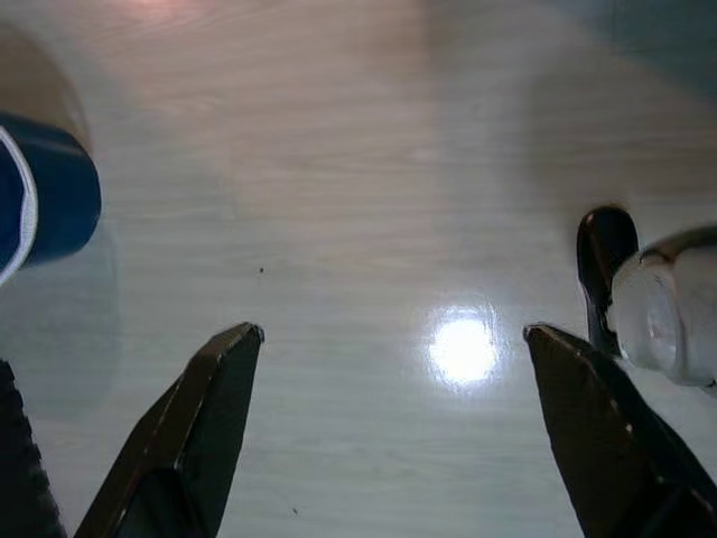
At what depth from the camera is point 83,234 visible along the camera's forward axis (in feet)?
2.350

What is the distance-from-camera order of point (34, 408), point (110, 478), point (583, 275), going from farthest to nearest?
point (34, 408)
point (583, 275)
point (110, 478)

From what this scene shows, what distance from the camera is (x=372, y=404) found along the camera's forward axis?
67.5 centimetres

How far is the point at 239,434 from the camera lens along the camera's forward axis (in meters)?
0.092

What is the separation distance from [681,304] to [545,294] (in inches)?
13.34

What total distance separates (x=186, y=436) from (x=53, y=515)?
3.420 ft

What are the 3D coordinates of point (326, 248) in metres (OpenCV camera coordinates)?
(-0.050, -0.028, 0.643)

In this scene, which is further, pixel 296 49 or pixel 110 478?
pixel 296 49

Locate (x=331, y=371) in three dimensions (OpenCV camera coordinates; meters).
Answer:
(-0.046, 0.154, 0.679)

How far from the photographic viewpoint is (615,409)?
74 millimetres

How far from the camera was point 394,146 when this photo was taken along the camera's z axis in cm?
59.8

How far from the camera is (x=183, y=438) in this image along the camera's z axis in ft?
0.225

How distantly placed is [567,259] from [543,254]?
2.9cm

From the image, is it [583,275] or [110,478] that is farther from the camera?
[583,275]

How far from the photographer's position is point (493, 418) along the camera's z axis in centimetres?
64.1

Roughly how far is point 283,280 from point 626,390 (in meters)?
0.611

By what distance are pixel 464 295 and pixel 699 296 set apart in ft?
1.216

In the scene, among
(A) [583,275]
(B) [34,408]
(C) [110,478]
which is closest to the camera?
(C) [110,478]

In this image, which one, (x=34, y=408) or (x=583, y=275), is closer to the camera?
(x=583, y=275)

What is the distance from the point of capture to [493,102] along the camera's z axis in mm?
566

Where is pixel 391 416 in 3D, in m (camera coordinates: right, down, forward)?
(0.043, 0.219, 0.673)

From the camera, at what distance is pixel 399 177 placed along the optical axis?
1.983ft

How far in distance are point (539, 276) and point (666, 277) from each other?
1.048ft
